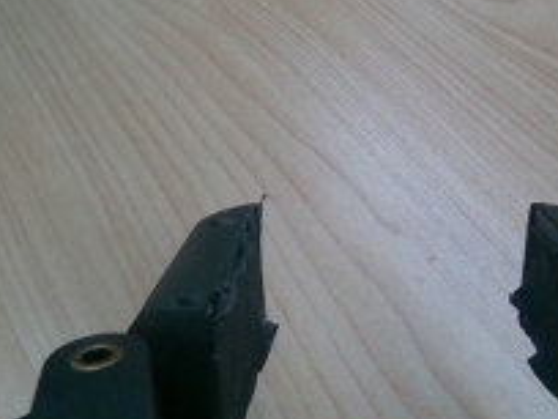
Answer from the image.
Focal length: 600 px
> how far behind point (222, 280), depth-wise, is point (118, 179) (m)? Reply in plain English.
About 0.144 metres.
> Now determine: point (160, 351) or point (474, 113), which is farther from the camera? Reply in plain English.
Point (474, 113), by depth.
> How far is it from point (118, 179) over to point (160, 351) (m)? Reply in plain English.
Straight line: 0.159 metres.
> Roughly how far is point (321, 283) from point (236, 162) in the actual scene (m)? Reply in plain English.
Close to 0.056 metres.
